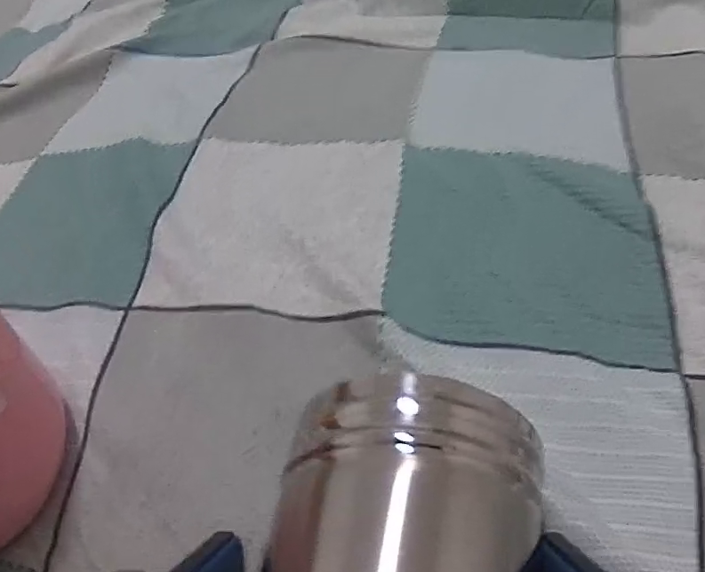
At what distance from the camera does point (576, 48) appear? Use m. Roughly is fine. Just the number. 0.33
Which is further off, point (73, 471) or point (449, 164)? point (449, 164)
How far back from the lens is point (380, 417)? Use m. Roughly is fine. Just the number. 0.12
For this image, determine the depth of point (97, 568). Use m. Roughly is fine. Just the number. 0.17
